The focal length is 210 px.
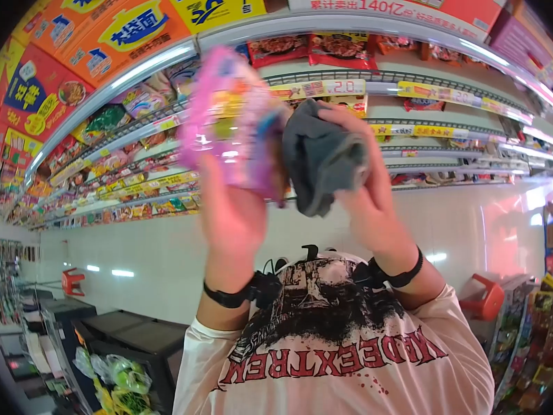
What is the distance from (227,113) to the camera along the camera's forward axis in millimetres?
176

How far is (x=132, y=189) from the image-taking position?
40.31 inches

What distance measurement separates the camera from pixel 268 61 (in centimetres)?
45.0

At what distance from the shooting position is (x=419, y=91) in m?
0.410

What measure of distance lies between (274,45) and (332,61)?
15.3 cm

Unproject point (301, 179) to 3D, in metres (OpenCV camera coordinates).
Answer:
(0.026, -0.029, 0.215)

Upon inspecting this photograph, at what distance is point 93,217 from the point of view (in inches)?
66.50

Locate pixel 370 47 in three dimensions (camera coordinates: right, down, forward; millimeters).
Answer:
(233, -408, 385)

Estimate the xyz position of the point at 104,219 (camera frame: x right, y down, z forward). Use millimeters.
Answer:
(-1903, 115, 1770)

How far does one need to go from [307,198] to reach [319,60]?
1.372 feet

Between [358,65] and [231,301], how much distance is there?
0.563 m

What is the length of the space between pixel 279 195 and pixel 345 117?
11.4 centimetres

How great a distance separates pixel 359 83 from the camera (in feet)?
1.395

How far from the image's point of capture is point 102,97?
1.107 ft

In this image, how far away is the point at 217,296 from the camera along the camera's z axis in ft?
0.857

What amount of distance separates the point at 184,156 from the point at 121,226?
2.148m

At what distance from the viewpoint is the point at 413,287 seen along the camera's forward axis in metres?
0.267
